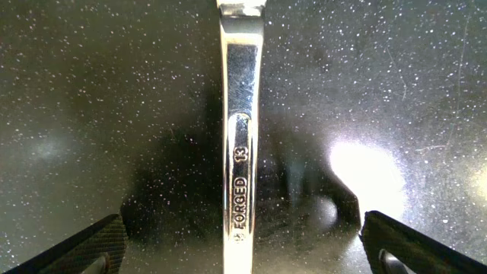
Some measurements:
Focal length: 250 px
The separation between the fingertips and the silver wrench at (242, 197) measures 1.4 centimeters.
